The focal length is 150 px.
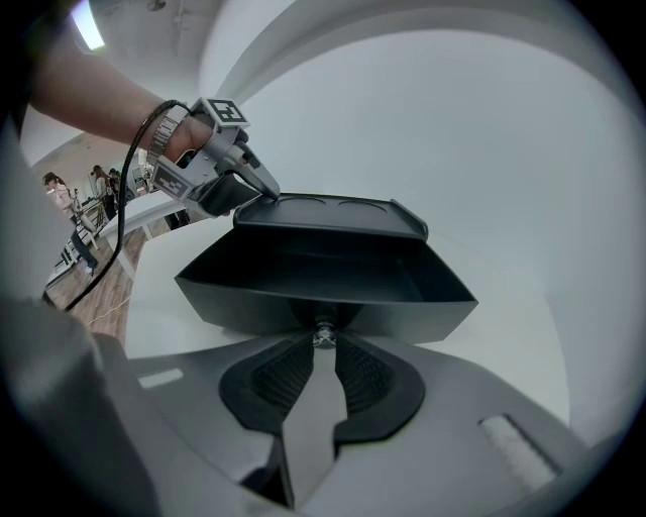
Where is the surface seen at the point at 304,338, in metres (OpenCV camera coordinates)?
(-0.013, 0.054, 0.091)

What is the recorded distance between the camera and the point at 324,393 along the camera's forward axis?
9.5 cm

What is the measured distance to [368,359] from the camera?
0.223 feet

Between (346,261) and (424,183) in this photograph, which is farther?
(424,183)

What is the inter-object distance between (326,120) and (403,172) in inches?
12.35

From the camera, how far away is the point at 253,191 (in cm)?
22.9

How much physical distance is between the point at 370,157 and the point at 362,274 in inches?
14.33

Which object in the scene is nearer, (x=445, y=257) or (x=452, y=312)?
(x=452, y=312)

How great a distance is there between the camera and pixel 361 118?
33.7cm

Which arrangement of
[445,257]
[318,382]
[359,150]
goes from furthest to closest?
[359,150]
[445,257]
[318,382]

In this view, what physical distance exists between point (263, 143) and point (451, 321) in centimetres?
99.3

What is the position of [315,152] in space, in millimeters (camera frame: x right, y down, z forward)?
(-34, -378, 503)

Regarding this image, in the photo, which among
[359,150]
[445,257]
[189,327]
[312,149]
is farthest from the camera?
[312,149]

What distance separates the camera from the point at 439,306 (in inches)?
3.94

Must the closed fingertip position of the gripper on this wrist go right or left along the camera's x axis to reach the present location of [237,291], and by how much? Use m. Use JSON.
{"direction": "left", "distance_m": 0.059}

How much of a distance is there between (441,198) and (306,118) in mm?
533

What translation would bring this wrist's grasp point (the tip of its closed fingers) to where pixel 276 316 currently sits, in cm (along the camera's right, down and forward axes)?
(-3.2, -0.4, 0.7)

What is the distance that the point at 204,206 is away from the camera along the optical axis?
7.00 inches

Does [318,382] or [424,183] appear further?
[424,183]

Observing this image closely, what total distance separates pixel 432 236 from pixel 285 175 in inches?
26.48

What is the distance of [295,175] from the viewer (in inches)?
24.81

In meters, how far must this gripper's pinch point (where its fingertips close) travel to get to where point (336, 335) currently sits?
0.02

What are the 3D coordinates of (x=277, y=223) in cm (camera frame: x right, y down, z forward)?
(-5.1, -3.4, 15.8)

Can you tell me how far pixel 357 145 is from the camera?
38.7cm

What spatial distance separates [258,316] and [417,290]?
0.580ft

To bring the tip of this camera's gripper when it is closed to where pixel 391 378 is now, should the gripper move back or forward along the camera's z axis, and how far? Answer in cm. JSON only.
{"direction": "back", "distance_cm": 5.5}

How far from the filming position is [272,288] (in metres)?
0.16
